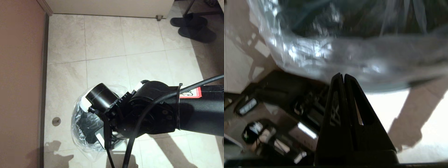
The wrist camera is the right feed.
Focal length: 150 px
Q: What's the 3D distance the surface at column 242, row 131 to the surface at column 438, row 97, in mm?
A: about 705 millimeters
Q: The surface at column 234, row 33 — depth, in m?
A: about 0.610 meters
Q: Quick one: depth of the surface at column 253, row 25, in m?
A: about 0.557 meters
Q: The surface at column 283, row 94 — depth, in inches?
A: about 16.2 inches
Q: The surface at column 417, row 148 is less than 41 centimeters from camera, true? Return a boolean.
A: false
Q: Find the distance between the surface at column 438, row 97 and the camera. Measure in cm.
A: about 48.2 centimeters
